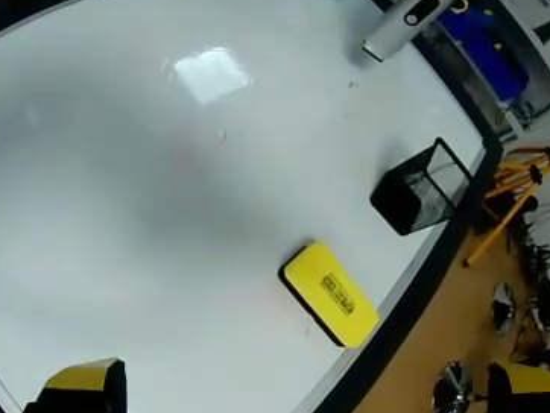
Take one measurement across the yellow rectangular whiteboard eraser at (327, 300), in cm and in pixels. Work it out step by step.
True size ~ 5.4 cm
Edge pixels: (311, 314), (352, 280)
Size in the image = sqrt((352 - 311)**2 + (314 - 280)**2) = 53 px
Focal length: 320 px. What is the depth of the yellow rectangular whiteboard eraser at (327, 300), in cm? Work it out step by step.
Distance = focal length * true size / size in the image = 320 * 5.4 / 53 = 32.6 cm
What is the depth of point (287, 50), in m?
0.410
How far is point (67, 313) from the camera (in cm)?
20.4
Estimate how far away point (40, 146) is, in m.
0.221
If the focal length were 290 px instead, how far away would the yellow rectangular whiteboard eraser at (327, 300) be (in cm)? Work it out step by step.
Distance = focal length * true size / size in the image = 290 * 5.4 / 53 = 29.5 cm
